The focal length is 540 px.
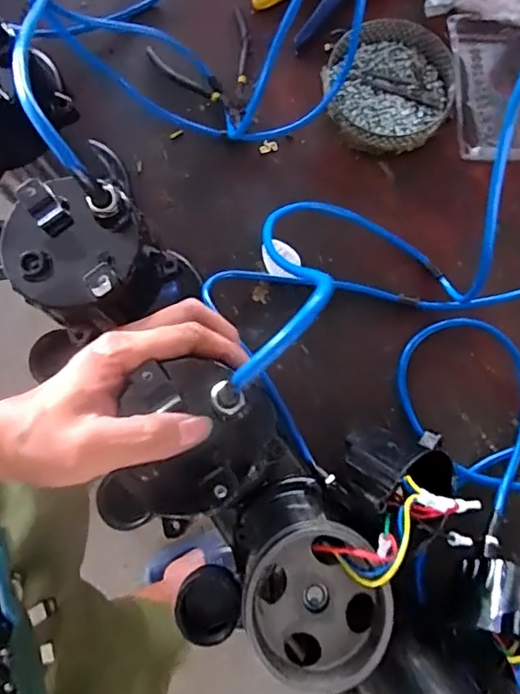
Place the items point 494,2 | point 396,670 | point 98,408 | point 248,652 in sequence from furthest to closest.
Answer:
point 248,652 → point 494,2 → point 396,670 → point 98,408

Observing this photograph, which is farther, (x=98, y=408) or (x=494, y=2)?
(x=494, y=2)

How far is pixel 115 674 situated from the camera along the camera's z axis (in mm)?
556

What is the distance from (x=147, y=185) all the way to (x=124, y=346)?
0.331 metres

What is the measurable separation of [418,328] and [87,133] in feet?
1.329

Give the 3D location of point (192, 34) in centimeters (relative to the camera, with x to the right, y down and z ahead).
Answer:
(-7.8, -35.7, 58.2)

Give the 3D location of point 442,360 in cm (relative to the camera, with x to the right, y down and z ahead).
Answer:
(18.5, 1.2, 54.6)

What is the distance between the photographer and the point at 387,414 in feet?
1.763

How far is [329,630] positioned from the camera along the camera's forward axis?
0.367m

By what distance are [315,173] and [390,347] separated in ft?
0.676

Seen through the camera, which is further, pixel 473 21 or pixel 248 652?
pixel 248 652

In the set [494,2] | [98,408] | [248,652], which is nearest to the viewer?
[98,408]

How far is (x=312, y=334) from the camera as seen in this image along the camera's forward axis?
1.825 ft

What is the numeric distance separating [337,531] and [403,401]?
211 mm

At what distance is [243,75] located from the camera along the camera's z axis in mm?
568

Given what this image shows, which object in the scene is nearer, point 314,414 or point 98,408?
point 98,408

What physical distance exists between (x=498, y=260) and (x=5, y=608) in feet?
1.748

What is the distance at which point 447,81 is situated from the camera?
0.551m

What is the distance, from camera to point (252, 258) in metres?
0.573

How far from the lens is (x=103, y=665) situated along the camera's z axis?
0.547 metres

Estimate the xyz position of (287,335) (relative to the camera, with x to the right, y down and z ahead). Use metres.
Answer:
(0.013, -0.006, 0.256)

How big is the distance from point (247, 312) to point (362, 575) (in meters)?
0.280

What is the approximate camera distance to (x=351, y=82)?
0.565 metres
